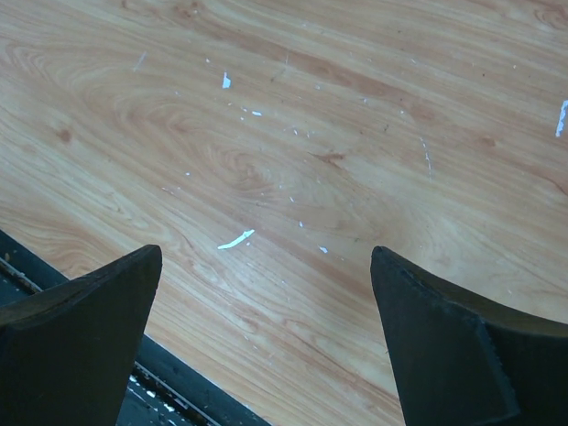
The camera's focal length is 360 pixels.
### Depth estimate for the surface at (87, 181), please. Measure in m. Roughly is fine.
0.33

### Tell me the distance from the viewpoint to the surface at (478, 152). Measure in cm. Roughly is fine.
25

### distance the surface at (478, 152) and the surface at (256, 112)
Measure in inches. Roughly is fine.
7

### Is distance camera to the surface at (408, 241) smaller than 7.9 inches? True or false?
False.

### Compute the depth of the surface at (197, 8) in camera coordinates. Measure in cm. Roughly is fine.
32

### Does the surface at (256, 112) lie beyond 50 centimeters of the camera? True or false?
False.

